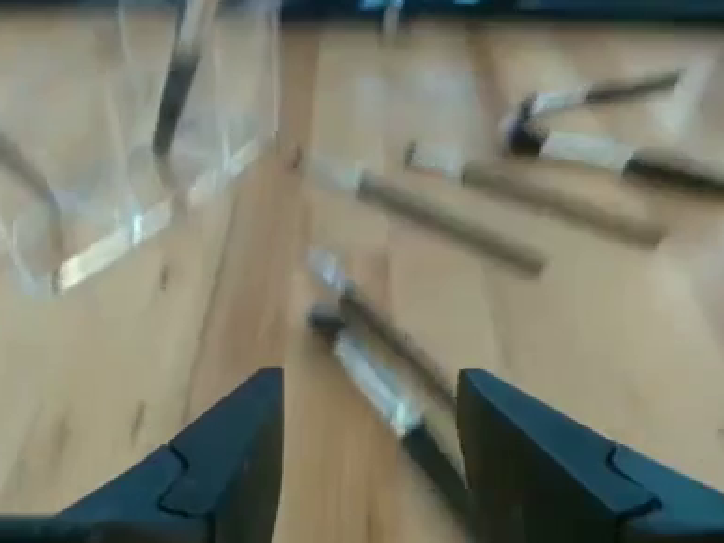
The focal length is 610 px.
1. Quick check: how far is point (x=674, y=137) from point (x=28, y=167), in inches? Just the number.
15.3
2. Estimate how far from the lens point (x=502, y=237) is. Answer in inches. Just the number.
12.0
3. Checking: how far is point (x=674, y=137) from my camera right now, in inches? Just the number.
15.4
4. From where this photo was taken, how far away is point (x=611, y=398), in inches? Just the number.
9.3
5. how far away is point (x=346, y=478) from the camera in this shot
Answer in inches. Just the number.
8.0
